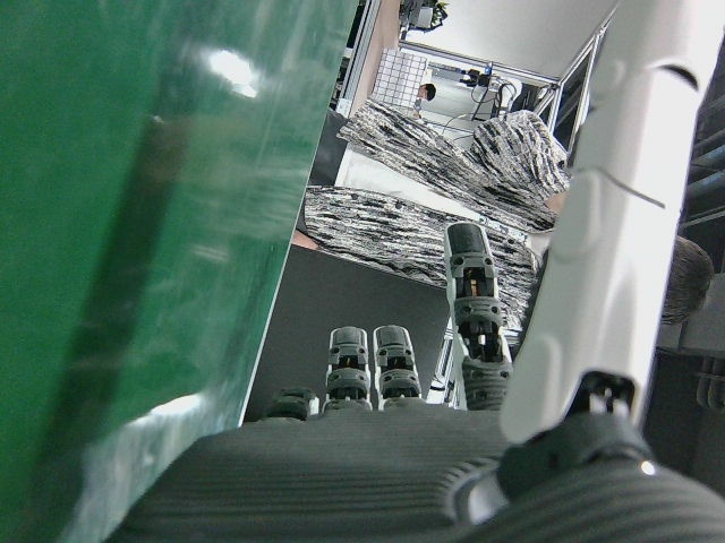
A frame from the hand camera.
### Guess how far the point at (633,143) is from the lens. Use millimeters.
approximately 75 mm

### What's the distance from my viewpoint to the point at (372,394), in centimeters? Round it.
approximately 31 cm

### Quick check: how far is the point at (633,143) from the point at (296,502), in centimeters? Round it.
approximately 7 cm

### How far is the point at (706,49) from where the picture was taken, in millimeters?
approximately 77 mm

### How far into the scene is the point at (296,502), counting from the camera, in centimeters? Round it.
approximately 8 cm

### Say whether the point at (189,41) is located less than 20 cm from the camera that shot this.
yes

